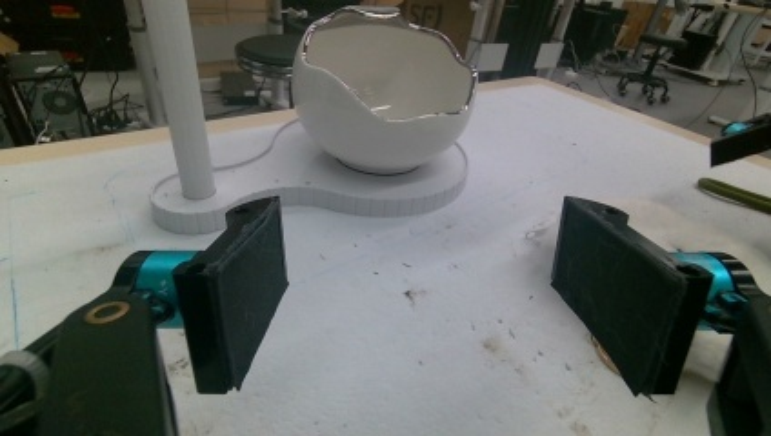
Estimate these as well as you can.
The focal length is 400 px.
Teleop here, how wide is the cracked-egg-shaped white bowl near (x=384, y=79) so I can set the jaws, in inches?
Probably around 5.0 inches.
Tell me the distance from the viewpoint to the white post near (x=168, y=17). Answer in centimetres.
About 19.7 centimetres.
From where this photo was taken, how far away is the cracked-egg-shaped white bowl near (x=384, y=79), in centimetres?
It's roughly 34.4 centimetres from the lens.
